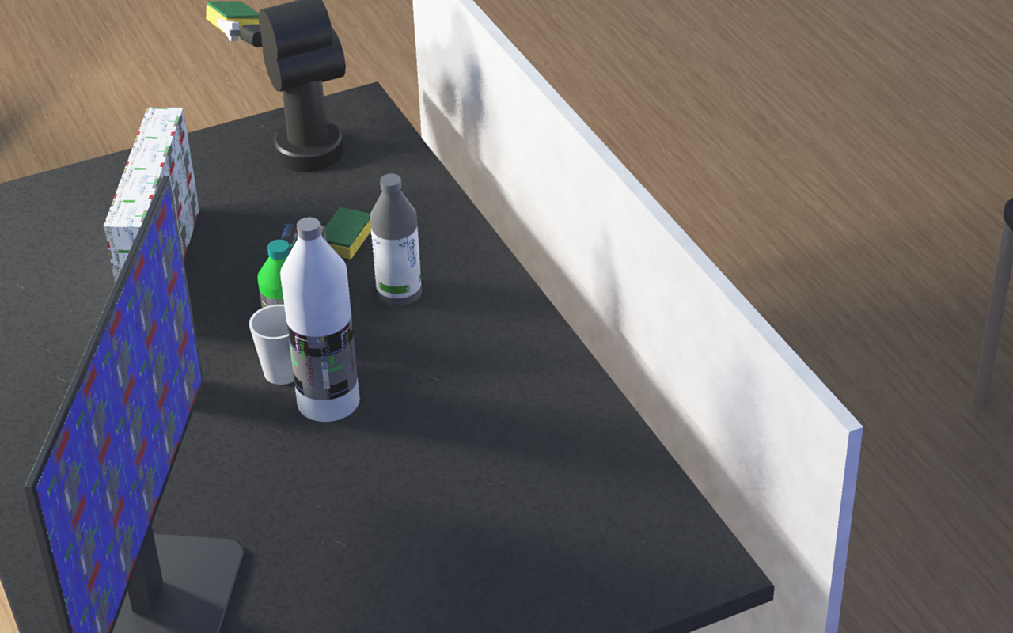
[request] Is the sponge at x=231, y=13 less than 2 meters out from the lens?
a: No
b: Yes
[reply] a
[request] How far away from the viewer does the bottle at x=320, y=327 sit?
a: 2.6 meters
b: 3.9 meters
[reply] a
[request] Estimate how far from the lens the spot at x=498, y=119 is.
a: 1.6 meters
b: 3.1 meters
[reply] b
